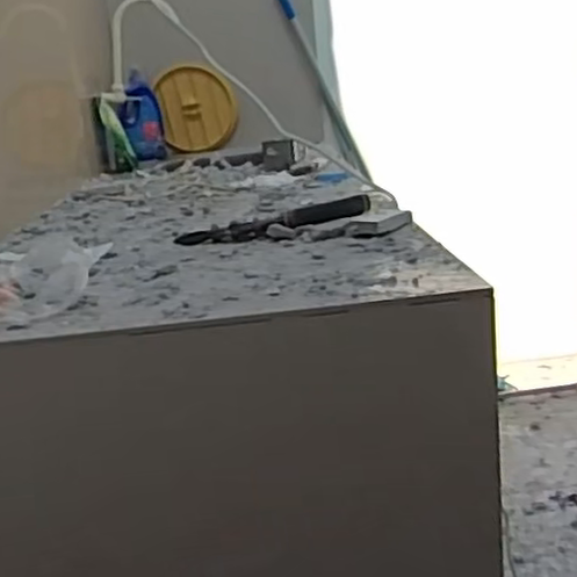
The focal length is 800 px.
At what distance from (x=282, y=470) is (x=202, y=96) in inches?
62.49

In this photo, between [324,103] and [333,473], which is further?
[324,103]

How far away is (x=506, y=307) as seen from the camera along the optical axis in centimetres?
254.1

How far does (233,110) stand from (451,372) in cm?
164.6

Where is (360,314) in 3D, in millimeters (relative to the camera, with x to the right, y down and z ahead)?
(64, 23, 713)

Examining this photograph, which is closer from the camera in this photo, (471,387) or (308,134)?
(471,387)

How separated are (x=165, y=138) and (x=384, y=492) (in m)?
1.64

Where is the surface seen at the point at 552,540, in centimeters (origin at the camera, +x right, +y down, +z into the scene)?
(50.5, 48.3, 152.2)

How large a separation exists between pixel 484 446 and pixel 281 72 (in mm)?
1690

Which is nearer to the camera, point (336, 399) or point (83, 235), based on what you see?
point (336, 399)

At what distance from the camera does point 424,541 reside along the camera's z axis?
2.431 ft

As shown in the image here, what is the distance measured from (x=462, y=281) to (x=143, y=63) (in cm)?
171.1

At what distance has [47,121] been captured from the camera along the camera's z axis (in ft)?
7.09

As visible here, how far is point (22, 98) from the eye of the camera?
7.070 feet

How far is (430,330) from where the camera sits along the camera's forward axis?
2.240 feet

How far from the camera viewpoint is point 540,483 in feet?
5.72

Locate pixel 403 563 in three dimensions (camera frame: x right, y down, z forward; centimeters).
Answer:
(10.9, 26.1, 75.7)

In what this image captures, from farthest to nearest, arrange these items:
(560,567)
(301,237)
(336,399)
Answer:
(560,567)
(301,237)
(336,399)

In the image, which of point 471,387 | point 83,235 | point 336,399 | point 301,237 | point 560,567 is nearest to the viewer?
point 471,387

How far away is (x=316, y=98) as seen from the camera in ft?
7.34

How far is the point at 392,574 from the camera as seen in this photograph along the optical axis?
766mm

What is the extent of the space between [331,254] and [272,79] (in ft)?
4.81

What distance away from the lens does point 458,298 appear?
667 mm
